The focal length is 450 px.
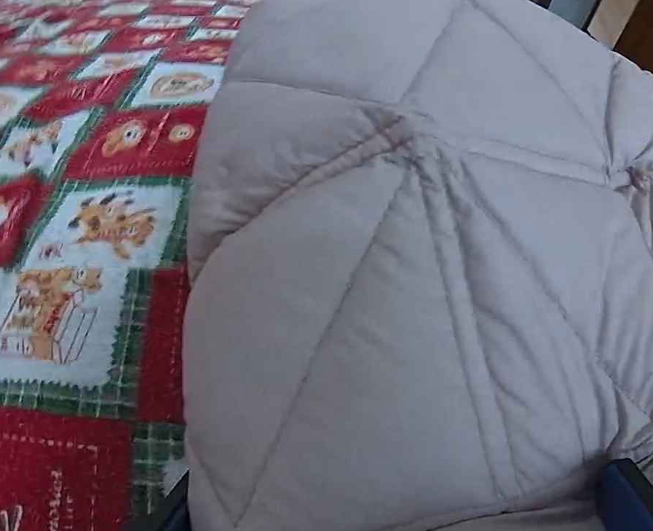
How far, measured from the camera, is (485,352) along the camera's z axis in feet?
0.287

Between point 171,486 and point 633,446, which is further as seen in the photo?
point 171,486

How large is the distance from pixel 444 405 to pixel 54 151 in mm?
295

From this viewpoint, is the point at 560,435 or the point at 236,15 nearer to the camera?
the point at 560,435

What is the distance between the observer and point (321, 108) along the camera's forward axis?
11.8 centimetres

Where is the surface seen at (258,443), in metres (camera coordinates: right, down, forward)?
(-0.014, 0.035, 0.084)

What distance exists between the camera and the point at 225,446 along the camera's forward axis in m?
0.086

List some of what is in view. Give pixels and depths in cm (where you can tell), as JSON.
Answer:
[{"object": "pale quilted jacket", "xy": [461, 287], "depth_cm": 9.2}, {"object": "red-and-green bedspread", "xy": [3, 272]}]

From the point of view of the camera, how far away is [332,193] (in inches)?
4.10

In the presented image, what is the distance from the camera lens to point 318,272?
9.7cm

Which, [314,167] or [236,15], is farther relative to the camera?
[236,15]

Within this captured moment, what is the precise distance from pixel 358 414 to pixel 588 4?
4466mm

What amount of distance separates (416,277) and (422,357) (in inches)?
0.68

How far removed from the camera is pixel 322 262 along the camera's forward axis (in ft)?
0.320

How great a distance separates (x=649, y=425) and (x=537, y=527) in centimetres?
4.1

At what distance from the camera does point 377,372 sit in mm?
86

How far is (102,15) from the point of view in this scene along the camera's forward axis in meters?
0.549

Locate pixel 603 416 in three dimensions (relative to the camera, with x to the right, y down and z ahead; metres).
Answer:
(0.064, 0.034, 0.085)
